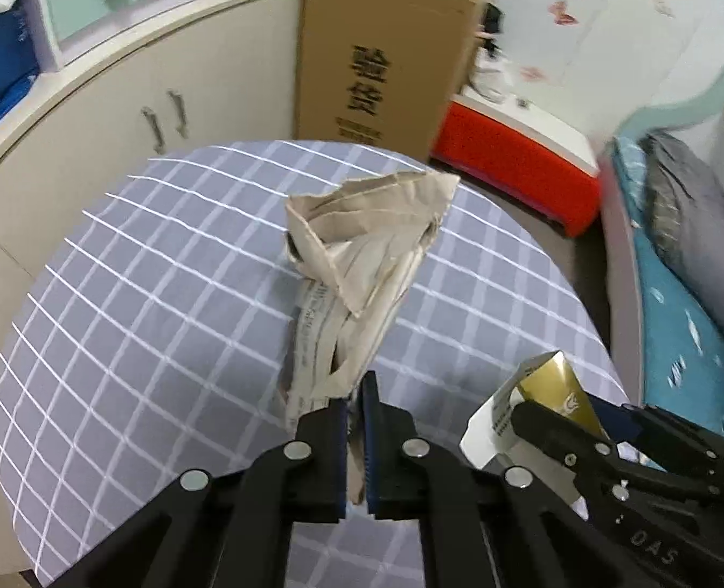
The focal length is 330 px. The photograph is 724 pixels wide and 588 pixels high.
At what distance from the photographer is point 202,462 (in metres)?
0.17

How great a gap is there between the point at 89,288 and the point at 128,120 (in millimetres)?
402

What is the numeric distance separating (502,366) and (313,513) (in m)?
0.21

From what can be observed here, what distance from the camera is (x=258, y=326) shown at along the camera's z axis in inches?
8.71

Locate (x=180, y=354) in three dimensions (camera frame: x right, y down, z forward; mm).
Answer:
(-125, 41, 202)

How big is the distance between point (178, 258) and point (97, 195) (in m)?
0.40

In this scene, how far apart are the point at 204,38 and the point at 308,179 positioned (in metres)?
0.51

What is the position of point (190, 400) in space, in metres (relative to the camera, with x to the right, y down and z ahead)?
(-0.112, 0.070, 0.189)

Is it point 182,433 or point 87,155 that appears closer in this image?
point 182,433

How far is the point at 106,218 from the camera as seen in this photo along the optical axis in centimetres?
23.9

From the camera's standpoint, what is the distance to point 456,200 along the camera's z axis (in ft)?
1.01

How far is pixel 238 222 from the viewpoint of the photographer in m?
0.26

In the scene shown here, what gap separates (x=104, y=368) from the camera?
184 millimetres

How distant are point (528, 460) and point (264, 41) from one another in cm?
92.4

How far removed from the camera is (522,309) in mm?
264

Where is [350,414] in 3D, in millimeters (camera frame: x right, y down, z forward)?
(-3, 39, 103)

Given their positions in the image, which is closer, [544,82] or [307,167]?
[307,167]

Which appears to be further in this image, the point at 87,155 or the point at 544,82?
the point at 544,82

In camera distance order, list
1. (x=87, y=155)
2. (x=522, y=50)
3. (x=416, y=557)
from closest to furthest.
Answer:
(x=416, y=557) < (x=87, y=155) < (x=522, y=50)

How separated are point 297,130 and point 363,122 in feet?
0.84

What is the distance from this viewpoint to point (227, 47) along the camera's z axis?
1.726 feet

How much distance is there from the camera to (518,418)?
0.426ft

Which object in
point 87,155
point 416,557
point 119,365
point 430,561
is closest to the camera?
point 430,561
